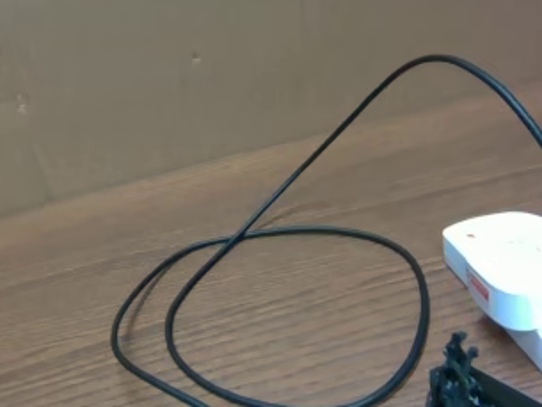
Query: What's the range from the camera to the spot at (18, 336)? Give it in inches. Tell me briefly.
Result: It's roughly 16.4 in from the lens.
Query: If I'm looking through this camera, how far away is the spot at (505, 224)? Give it in inches. Tell me briefly.
Result: 15.4 in or so.
Query: nearer the camera? the spot at (432, 157) or the spot at (262, 326)
Tell me briefly.
Result: The spot at (262, 326) is closest.
Query: Let me know the depth of the spot at (98, 86). Give it in inches. Tell me briefly.
Result: Estimated at 22.8 in.
Query: depth of the spot at (162, 230)
Give it in inches. Tell me briefly.
Result: I'd say 20.4 in.
Query: What's the depth of the spot at (338, 22) in this frame? Give it in inches. Tell me briefly.
Result: The spot at (338, 22) sits about 23.4 in away.
